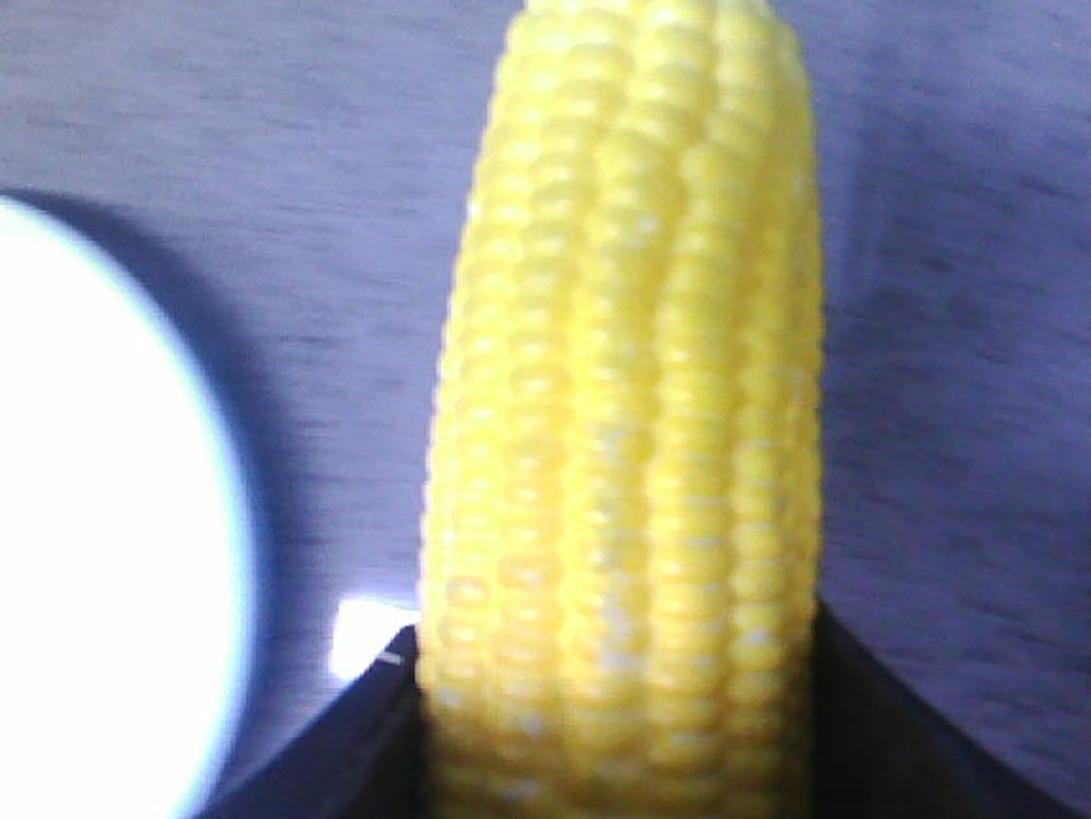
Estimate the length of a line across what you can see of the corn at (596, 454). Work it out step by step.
Physical size ≈ 4.2 cm
Edge pixels: (431, 453), (819, 457)
Size in pixels = √((819 − 431)² + (457 − 453)²) = 388 px
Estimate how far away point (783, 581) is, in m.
0.092
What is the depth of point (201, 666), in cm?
22.4
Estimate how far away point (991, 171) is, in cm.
19.4
